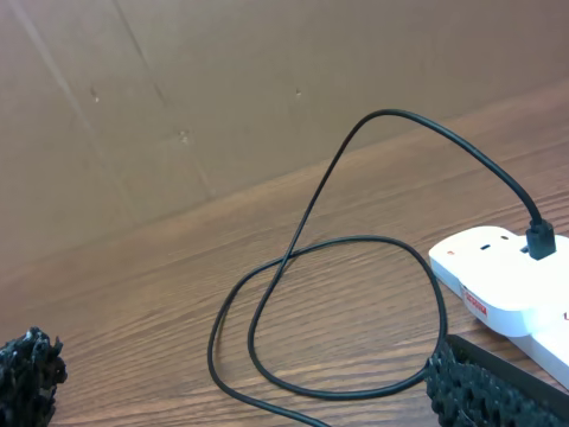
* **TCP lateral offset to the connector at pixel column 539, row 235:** right by 172 mm
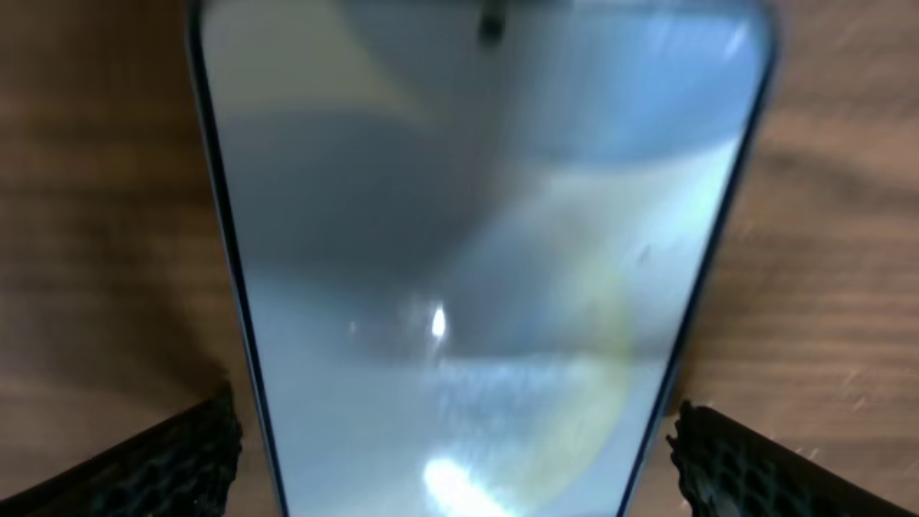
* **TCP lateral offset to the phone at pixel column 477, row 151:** right by 4 mm
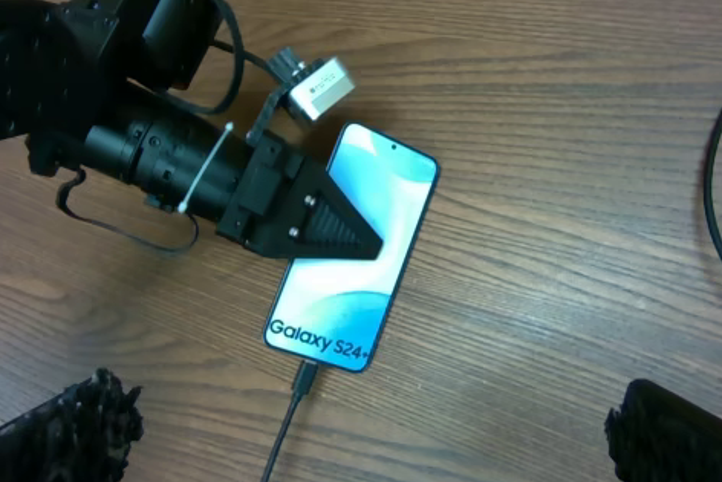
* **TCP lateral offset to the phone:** left by 33 mm
